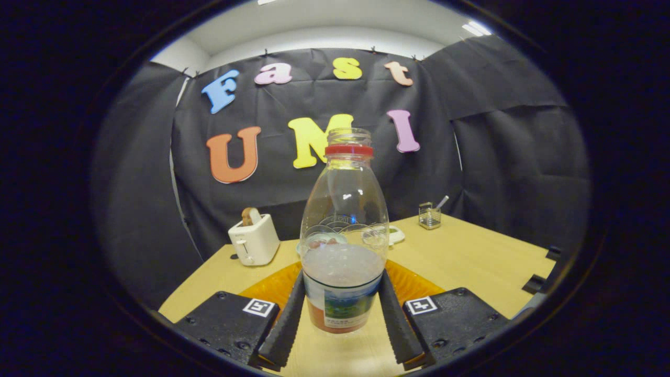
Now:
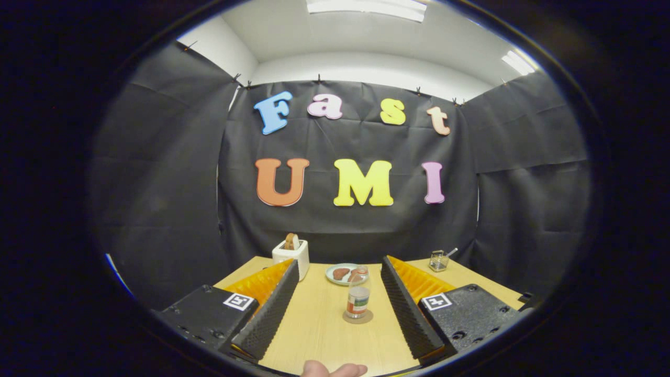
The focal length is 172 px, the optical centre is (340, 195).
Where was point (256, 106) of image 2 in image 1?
[204, 90]
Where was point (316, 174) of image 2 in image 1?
[270, 139]
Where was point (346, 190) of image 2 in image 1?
[306, 150]
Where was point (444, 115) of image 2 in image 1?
[404, 68]
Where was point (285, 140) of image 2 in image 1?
[234, 113]
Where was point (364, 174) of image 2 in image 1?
[323, 129]
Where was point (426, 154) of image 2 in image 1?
[390, 104]
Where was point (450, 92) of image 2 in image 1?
[409, 52]
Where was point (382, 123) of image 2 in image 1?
[336, 79]
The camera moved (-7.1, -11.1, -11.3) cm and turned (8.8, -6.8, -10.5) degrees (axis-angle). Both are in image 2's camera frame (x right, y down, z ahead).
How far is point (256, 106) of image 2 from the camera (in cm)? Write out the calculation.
Match in image 1: (204, 90)
Lens distortion: too large to triangulate
Depth by eye ≈ 97.4 cm
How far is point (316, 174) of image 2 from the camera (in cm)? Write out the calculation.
Match in image 1: (270, 139)
Lens distortion: too large to triangulate
Depth by eye ≈ 95.8 cm
